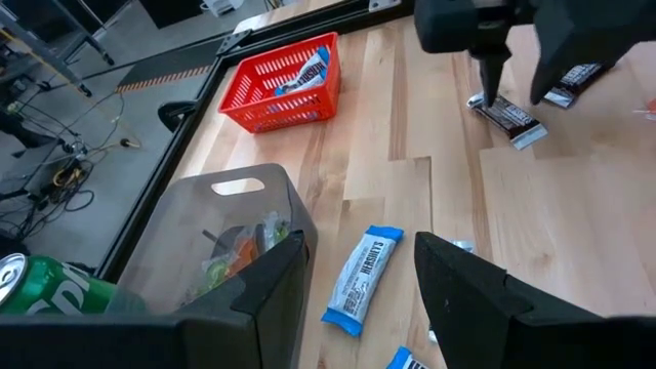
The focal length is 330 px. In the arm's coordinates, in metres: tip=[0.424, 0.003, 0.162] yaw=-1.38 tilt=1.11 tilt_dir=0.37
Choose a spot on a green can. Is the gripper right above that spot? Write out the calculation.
Green can: at (46, 287)
Spot straight below the gripper: (430, 366)
Gap right in the image ≈ -0.272 m
Gap up in the image ≈ 0.054 m
Image right, in the arm's axes = (cos(yaw), sin(yaw)) = (cos(-1.38), sin(-1.38)) = (0.190, -0.982)
Image up, in the arm's axes = (-sin(yaw), cos(yaw)) = (0.982, 0.190)
Move = gap right × image right + gap up × image up = -0.272 × (0.190, -0.982) + 0.054 × (0.982, 0.190) = (0.001, 0.277) m
New position = tip + move = (0.424, 0.003) + (0.001, 0.277) = (0.425, 0.280) m
Length of the move = √(0.001² + 0.277²) = 0.277 m
Lined up (within 0.02 m)? 0.277 ≥ 0.02, so no
